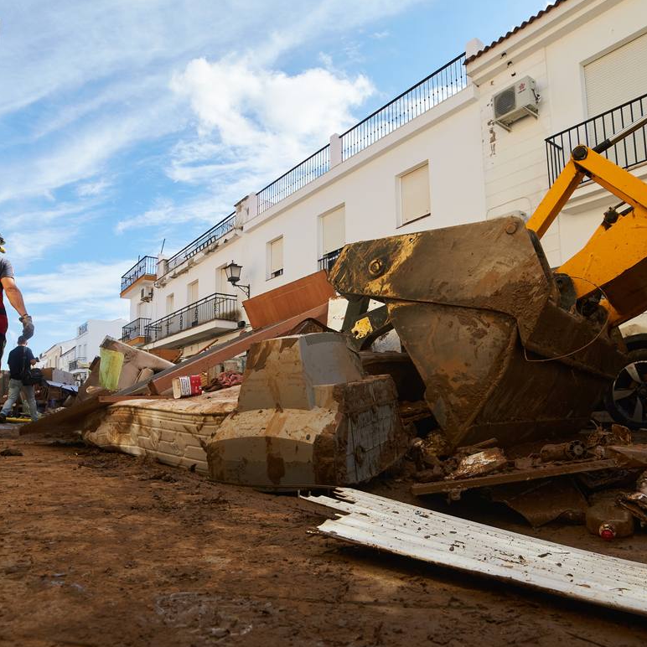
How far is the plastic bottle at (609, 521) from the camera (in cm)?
234.6
